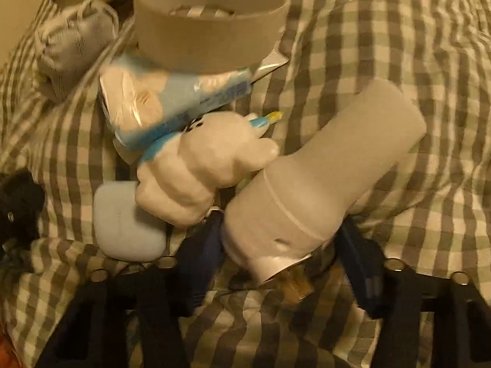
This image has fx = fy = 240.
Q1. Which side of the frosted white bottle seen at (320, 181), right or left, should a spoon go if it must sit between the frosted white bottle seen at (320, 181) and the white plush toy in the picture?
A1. left

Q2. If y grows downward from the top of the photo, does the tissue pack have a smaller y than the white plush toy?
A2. yes

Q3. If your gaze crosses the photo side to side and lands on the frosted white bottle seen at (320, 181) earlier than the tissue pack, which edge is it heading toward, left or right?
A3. left

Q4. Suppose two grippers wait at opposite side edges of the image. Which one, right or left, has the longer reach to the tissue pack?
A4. right

